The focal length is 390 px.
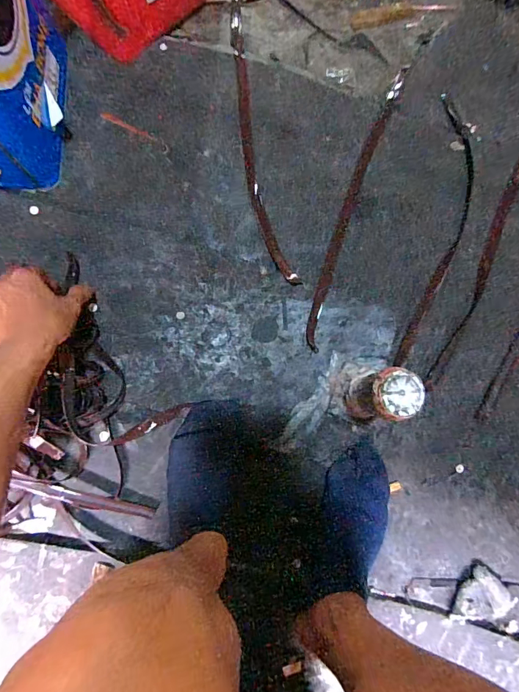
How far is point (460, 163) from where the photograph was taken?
1.925ft

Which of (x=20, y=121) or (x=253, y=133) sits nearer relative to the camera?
(x=20, y=121)

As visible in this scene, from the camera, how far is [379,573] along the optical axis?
1.763 feet

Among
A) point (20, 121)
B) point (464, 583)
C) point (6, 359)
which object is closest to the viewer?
point (6, 359)

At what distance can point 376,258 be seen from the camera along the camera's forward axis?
1.901ft

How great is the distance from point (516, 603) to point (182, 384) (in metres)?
0.541

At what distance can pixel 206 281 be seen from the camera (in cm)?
56.1

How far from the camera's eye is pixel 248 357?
558mm

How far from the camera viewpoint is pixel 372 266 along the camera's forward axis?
578mm

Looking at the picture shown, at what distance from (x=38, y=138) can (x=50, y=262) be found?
0.157 m

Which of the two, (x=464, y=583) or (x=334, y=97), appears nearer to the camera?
(x=464, y=583)

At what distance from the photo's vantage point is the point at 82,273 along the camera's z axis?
21.17 inches

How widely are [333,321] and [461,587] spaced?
401 millimetres

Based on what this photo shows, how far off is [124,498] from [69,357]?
19.9cm

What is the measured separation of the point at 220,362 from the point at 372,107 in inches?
17.97

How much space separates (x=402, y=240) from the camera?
578 millimetres

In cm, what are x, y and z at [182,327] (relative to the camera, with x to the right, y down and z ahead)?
(-10.7, -2.5, 55.2)

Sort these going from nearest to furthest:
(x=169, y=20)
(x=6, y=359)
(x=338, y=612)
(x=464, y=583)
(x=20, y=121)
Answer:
(x=6, y=359)
(x=338, y=612)
(x=20, y=121)
(x=464, y=583)
(x=169, y=20)

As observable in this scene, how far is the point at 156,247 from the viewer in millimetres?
564

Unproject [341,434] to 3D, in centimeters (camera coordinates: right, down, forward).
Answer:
(11.5, 12.4, 55.4)

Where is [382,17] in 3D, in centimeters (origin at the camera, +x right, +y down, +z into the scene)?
(20.2, -54.0, 64.8)

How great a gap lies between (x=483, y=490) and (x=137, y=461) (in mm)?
482

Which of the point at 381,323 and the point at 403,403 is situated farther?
the point at 381,323
